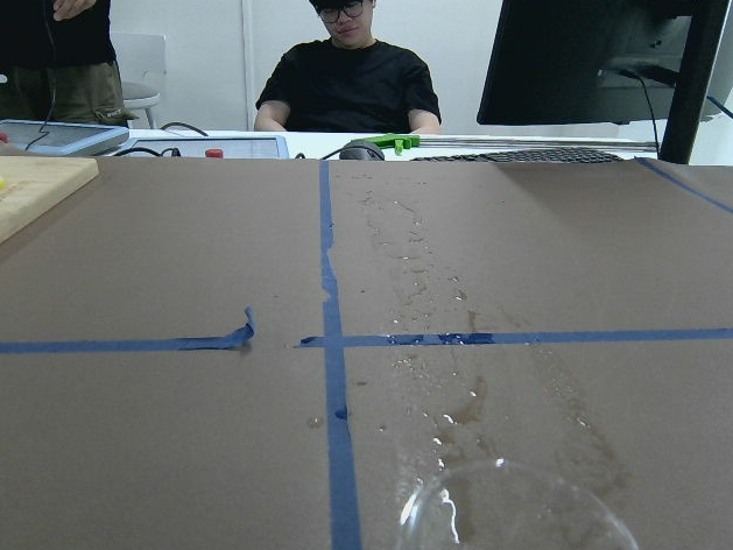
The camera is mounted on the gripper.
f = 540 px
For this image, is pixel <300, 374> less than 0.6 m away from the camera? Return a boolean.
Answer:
true
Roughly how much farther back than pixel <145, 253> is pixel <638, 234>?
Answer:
0.074 m
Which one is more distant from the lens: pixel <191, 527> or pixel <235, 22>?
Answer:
pixel <235, 22>
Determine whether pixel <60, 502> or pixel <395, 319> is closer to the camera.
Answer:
pixel <60, 502>
